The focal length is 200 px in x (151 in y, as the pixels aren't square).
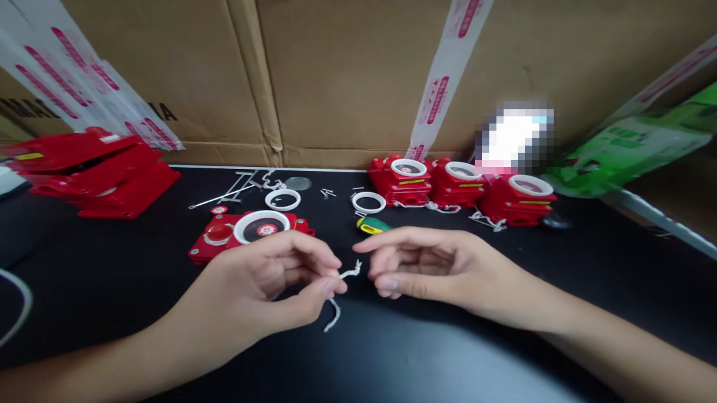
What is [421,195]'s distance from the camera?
34.8 cm

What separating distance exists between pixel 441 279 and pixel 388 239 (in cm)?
5.1

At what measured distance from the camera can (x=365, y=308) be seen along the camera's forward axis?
235 mm

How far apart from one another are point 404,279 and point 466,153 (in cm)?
36.0

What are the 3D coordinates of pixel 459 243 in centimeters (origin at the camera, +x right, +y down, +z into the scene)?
(7.7, 4.2, 17.2)

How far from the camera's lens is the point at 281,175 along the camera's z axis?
0.361m

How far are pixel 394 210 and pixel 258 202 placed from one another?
21.7 centimetres

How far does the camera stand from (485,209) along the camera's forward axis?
0.353 metres

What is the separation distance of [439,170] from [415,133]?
96 millimetres

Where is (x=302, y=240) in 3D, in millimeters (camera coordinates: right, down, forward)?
(-42, 38, 149)

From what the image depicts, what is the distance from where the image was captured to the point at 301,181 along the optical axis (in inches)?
13.67

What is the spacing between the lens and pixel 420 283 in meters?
0.156

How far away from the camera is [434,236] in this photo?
17.5 centimetres

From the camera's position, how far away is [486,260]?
0.541 feet

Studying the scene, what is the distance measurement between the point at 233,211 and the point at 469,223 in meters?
0.354

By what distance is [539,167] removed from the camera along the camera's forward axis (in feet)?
1.355

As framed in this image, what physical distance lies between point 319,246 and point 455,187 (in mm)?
260

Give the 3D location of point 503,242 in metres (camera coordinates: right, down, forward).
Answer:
(0.206, 0.077, 0.325)

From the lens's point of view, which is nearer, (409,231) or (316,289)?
(316,289)
